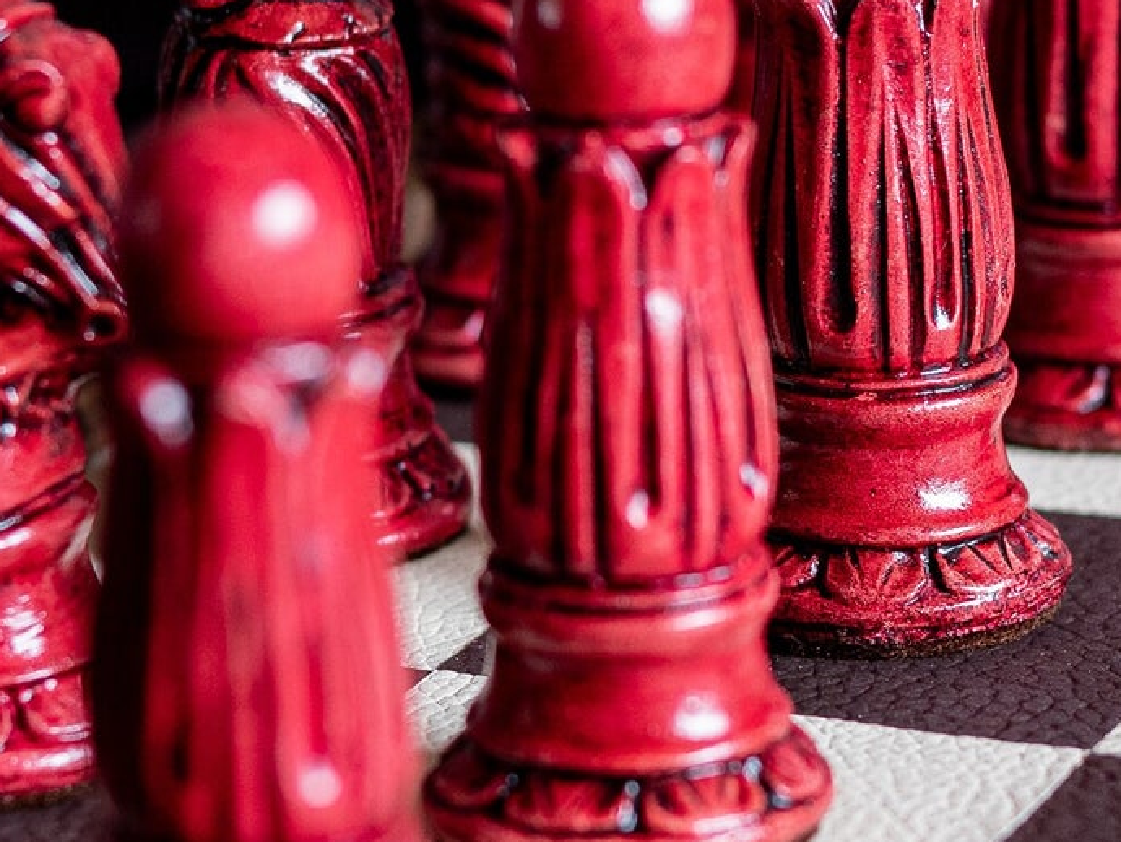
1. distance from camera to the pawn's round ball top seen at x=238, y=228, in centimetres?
36.7
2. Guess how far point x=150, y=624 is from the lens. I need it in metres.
0.375
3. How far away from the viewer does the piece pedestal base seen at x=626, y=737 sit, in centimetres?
41.8
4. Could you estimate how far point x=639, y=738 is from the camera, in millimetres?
418
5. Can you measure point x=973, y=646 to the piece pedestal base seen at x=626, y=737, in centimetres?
4.8
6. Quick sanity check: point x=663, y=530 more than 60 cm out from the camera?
no
